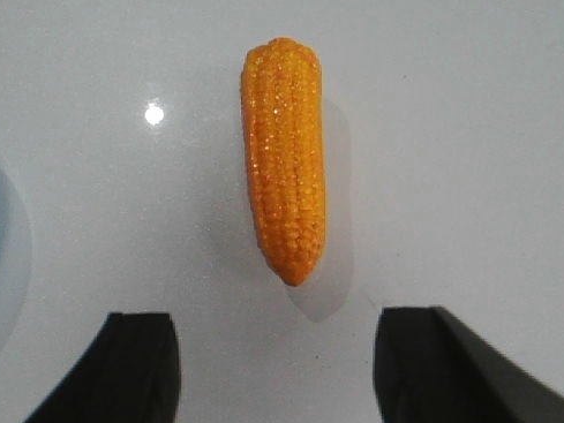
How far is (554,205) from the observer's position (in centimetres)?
31.1

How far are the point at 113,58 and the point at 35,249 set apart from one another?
13.2cm

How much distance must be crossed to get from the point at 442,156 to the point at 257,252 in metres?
0.118

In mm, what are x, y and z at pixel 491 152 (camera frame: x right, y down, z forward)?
(117, -33, 323)

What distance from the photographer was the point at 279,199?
0.938 ft

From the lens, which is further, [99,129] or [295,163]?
[99,129]

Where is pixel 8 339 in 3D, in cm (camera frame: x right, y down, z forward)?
(-15.1, 7.1, 31.3)

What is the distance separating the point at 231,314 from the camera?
30.8 cm

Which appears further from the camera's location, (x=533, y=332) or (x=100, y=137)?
(x=100, y=137)

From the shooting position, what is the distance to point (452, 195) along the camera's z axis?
0.318 meters

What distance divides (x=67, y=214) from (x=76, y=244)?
20 mm

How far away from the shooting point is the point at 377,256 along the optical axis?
12.23 inches

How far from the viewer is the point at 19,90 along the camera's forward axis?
364 mm

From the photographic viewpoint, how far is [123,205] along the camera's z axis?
1.091ft

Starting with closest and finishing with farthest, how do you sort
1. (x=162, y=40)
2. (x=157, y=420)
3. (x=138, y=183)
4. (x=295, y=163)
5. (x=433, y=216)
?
(x=157, y=420)
(x=295, y=163)
(x=433, y=216)
(x=138, y=183)
(x=162, y=40)

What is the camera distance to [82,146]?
34.7 cm

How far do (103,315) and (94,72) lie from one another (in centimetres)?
15.8

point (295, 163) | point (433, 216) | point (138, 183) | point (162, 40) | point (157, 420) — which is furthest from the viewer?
point (162, 40)

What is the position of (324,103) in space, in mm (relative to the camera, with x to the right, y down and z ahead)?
(26, -65, 342)

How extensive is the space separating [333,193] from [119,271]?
0.425 feet

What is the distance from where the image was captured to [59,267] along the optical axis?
324mm

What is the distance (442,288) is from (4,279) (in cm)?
24.5
